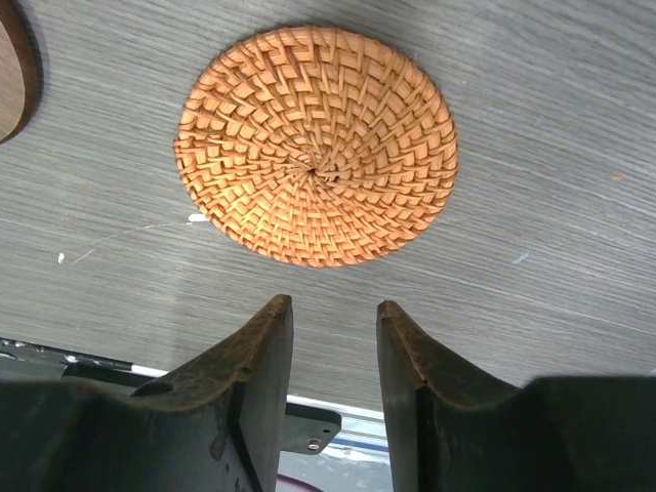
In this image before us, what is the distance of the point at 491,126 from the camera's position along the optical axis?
0.525 ft

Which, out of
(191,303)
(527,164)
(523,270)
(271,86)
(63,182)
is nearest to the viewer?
(271,86)

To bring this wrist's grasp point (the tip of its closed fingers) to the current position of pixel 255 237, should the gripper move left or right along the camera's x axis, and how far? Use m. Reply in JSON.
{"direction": "left", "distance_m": 0.034}

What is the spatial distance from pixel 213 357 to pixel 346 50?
101mm

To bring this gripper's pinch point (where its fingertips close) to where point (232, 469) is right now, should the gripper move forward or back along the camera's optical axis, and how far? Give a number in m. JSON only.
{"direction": "back", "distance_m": 0.082}

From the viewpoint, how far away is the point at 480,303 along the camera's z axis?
0.23 m

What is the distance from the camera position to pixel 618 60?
140mm

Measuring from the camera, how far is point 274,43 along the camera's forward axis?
0.456 feet

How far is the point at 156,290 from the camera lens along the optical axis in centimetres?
24.1

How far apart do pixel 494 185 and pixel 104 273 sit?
0.20 metres

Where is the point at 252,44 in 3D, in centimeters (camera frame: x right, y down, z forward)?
(-2.3, -6.3, 13.9)

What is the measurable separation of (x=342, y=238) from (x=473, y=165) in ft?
0.20

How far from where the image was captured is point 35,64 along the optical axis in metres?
0.15

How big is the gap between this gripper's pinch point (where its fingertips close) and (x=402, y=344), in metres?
0.06

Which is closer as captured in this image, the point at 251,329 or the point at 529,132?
the point at 251,329

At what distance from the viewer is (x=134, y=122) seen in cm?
16.7

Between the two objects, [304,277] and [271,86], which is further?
[304,277]

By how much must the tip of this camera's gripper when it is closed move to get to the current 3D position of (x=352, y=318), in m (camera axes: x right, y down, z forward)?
(0.012, 0.021, 0.101)

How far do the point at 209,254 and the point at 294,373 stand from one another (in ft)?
0.39

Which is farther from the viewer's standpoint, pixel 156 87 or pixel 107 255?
pixel 107 255

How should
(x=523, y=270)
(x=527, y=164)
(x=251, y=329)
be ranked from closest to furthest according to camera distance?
(x=251, y=329) → (x=527, y=164) → (x=523, y=270)

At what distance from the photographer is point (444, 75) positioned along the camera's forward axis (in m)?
0.15

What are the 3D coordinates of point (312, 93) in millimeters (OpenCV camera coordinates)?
(-5, -51, 150)

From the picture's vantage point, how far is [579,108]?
0.501ft

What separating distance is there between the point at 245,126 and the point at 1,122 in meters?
0.09

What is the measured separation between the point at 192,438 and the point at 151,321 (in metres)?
0.23

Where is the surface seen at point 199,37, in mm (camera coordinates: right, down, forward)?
(-41, -67, 144)
